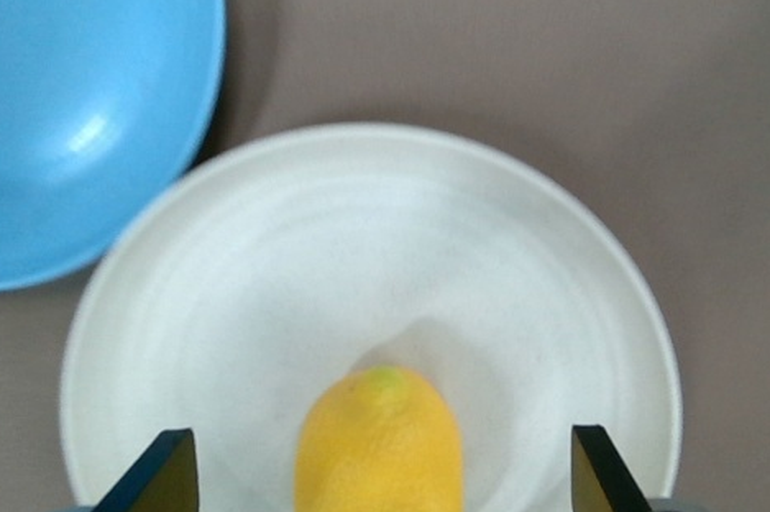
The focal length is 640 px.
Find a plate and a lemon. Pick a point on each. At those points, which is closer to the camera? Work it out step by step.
Plate: pixel (389, 237), depth: about 24.1 cm
Lemon: pixel (381, 476), depth: about 19.9 cm
Compare the depths: 19.9 < 24.1
Closer: lemon
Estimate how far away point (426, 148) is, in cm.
22.3
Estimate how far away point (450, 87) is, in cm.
24.2
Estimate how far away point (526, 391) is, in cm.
25.0
